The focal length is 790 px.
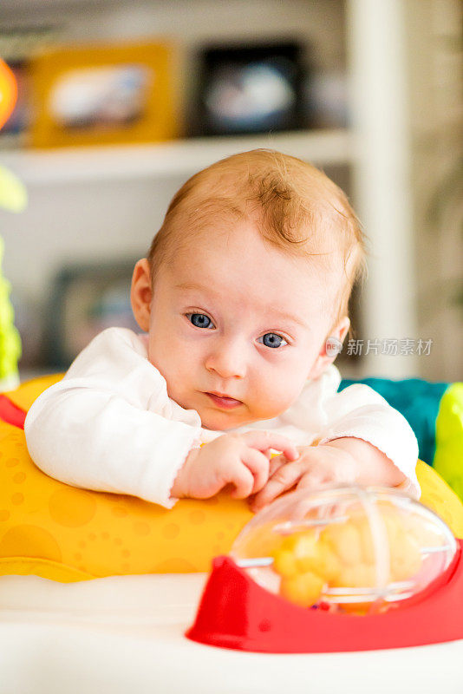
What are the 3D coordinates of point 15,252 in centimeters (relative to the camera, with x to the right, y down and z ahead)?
(-74, -32, 271)

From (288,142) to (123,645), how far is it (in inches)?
80.1

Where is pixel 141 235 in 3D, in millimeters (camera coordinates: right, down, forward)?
(-304, -377, 2686)

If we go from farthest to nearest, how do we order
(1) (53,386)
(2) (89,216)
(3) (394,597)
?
1. (2) (89,216)
2. (1) (53,386)
3. (3) (394,597)

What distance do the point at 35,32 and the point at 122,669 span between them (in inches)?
98.3

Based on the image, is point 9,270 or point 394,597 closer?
point 394,597

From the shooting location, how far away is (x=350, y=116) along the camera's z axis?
90.1 inches

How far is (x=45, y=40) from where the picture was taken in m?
2.55

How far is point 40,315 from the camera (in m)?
2.60

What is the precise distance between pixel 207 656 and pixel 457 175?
81.5 inches

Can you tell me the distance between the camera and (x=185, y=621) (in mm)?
507

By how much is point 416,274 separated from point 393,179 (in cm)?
30

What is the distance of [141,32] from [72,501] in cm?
230

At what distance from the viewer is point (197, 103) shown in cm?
242

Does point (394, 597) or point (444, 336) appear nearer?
point (394, 597)

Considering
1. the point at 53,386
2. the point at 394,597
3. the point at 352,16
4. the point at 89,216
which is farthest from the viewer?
the point at 89,216

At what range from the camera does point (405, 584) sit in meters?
0.47

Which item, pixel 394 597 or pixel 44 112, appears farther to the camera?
pixel 44 112

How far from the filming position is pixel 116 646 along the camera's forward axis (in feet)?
1.45

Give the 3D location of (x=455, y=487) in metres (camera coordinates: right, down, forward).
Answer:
(0.25, 0.16, 0.90)

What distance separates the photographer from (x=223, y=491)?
60 cm

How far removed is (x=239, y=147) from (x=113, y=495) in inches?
73.8

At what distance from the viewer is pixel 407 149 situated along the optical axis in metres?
2.30
